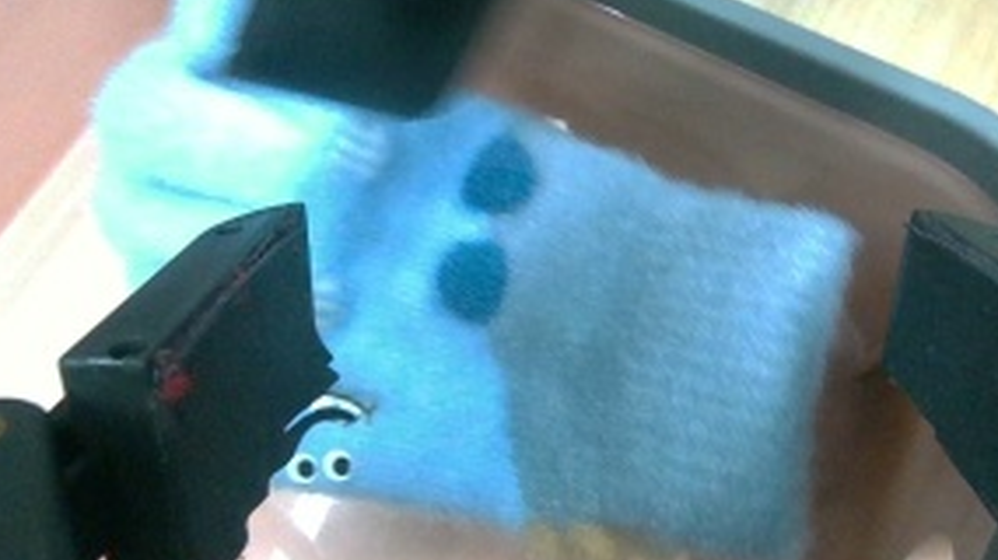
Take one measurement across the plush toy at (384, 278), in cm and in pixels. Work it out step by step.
Actual size ~ 12.7 cm
Edges: (102, 161), (807, 454)
Size in pixels = sqrt((807 - 102)**2 + (454 - 161)**2) = 763 px
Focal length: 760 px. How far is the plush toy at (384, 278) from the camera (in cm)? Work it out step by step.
Distance from the camera = focal length * actual size / size in pixels = 760 * 12.7 / 763 = 12.7 cm
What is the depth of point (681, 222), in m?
0.13
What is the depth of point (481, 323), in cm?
12.8
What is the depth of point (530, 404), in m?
0.13
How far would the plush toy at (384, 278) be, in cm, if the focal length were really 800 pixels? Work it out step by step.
Distance from the camera = focal length * actual size / size in pixels = 800 * 12.7 / 763 = 13.3 cm
